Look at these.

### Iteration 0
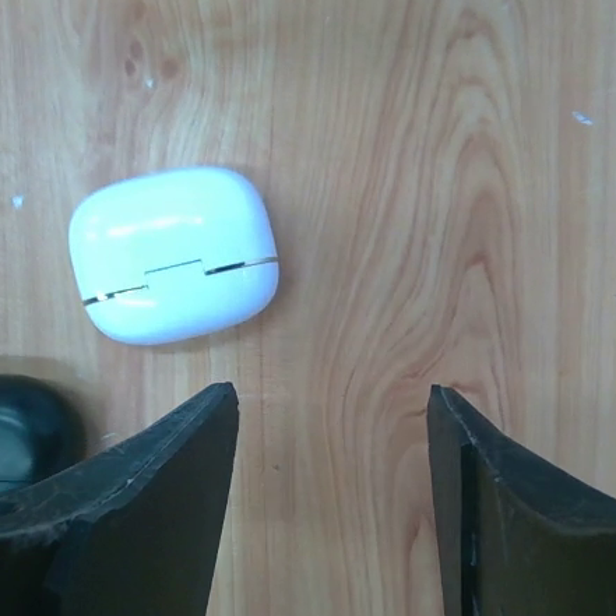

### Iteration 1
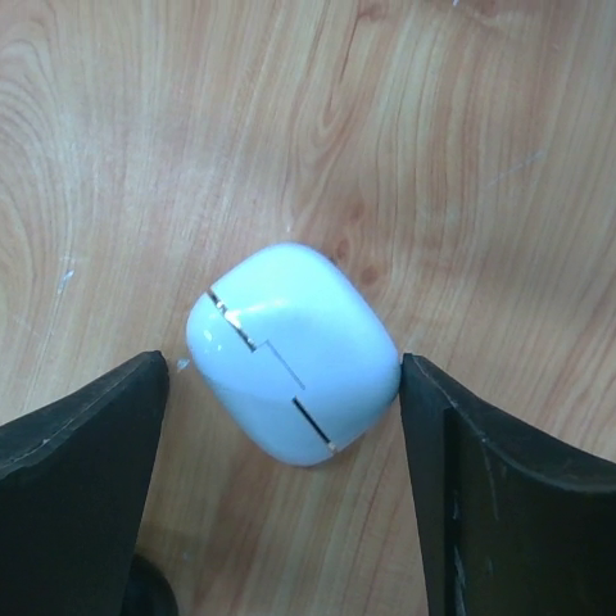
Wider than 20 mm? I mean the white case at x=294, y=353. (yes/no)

yes

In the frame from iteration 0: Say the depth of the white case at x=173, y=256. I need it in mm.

154

